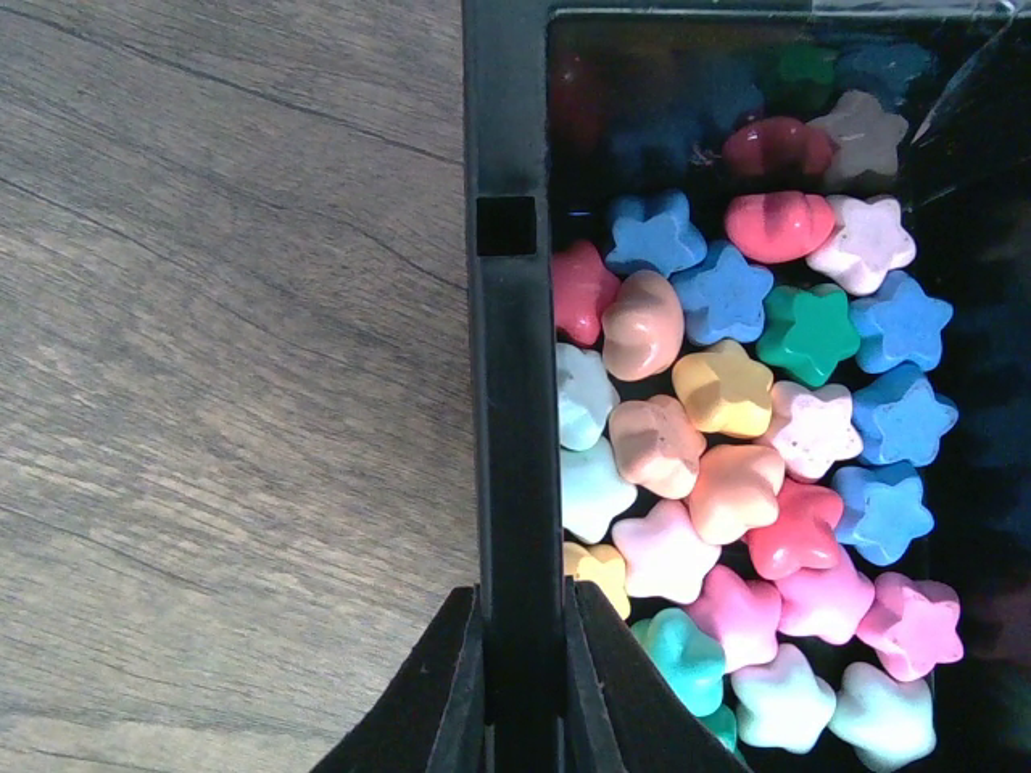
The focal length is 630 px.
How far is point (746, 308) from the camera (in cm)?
13.6
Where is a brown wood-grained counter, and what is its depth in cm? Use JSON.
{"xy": [210, 403], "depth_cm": 14.7}
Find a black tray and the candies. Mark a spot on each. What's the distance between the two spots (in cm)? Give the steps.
Black tray: pixel (513, 322), depth: about 7.3 cm
Candies: pixel (757, 403), depth: about 13.3 cm
Offset in the image plane: about 5.2 cm
Depth offset = 13.3 - 7.3 = 6.0 cm
Distance = sqrt(offset in the image plane^2 + depth offset^2) = sqrt(5.2^2 + 6.0^2) = 7.9 cm
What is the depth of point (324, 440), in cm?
14.9
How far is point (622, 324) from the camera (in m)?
0.13
